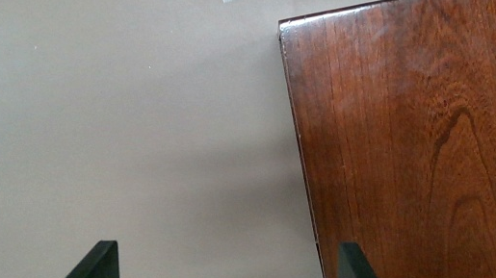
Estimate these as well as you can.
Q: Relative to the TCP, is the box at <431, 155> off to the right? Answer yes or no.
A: Yes.
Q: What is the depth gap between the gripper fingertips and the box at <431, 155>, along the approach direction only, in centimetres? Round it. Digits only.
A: 20
